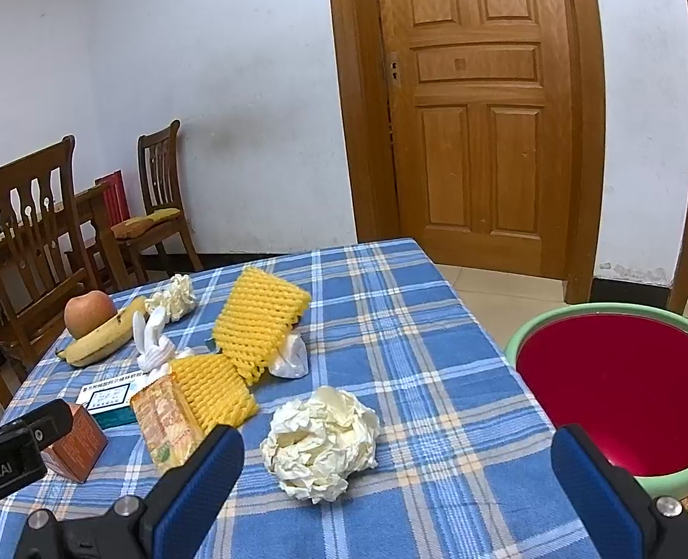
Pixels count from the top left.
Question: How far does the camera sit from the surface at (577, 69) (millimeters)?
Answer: 1012 millimetres

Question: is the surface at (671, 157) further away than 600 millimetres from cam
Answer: yes

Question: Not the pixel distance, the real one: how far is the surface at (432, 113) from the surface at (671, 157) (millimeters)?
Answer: 981 millimetres

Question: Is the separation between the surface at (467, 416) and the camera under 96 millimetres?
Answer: no

